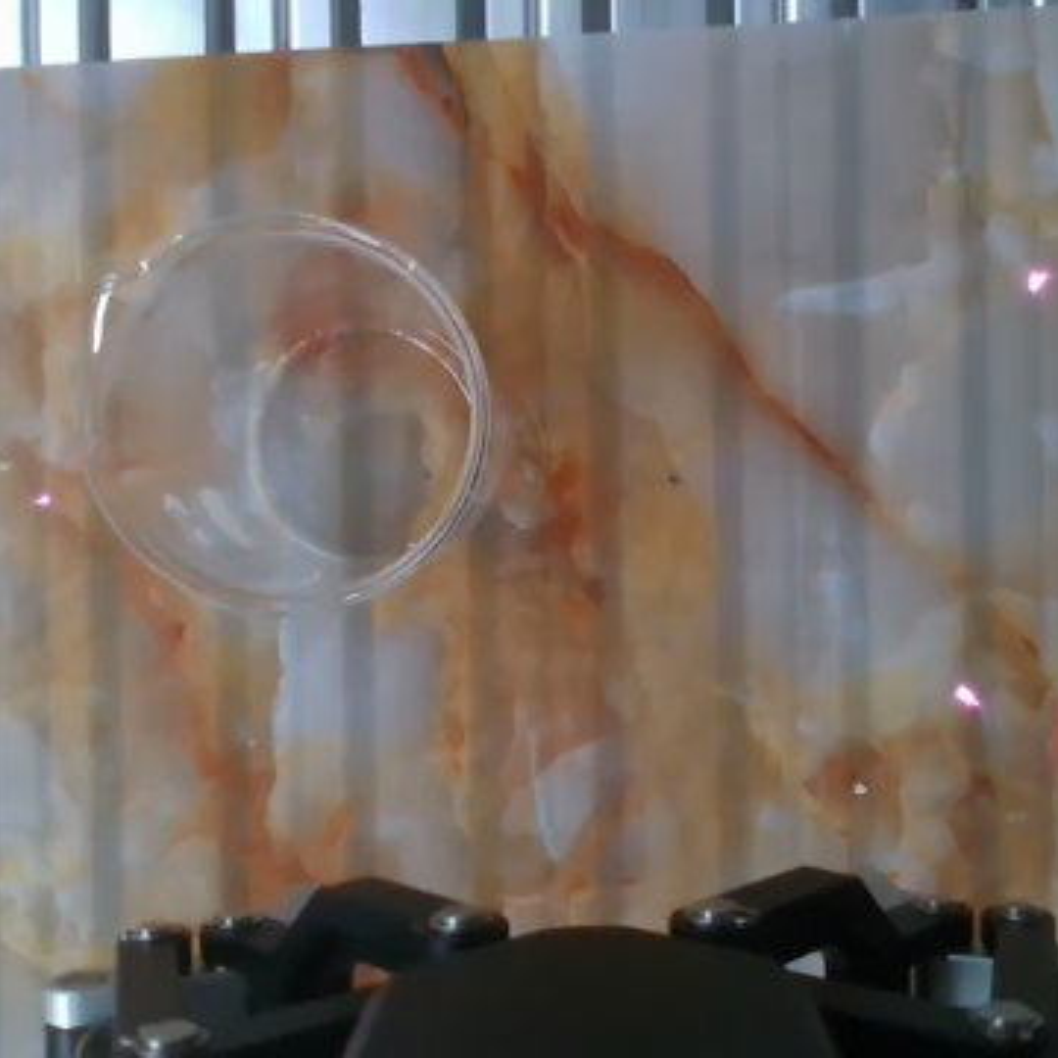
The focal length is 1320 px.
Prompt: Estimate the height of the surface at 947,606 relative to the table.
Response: 0.0 inches

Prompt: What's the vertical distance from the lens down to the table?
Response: 16.8 inches

